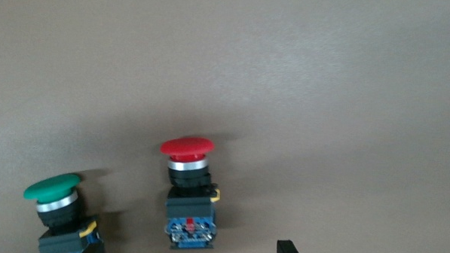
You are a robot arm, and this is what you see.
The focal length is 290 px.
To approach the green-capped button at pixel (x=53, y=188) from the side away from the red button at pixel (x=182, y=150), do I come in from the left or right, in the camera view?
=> Left
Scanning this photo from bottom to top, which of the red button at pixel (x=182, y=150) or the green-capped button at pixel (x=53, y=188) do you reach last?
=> The red button
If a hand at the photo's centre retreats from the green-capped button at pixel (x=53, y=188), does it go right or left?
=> Right
